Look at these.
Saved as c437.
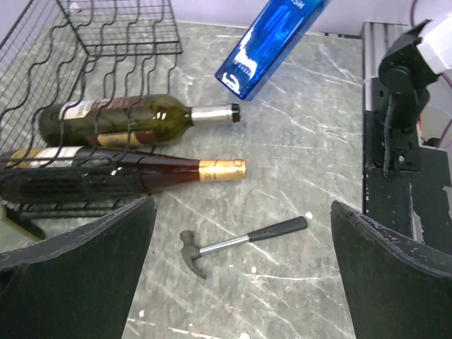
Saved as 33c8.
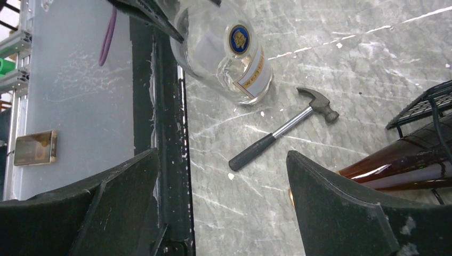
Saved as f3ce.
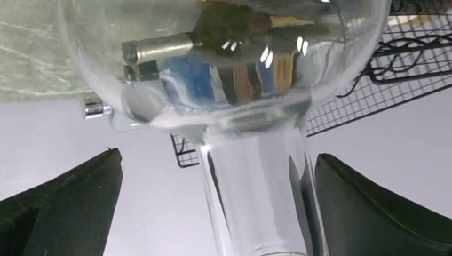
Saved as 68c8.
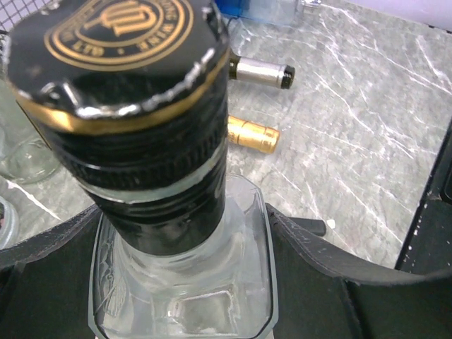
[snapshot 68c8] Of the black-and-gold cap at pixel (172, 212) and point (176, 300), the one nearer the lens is the black-and-gold cap at pixel (172, 212).
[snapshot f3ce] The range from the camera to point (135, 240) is 66.8 cm.
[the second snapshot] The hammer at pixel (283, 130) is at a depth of 32.6 cm.
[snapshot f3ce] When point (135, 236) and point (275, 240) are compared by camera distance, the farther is point (135, 236).
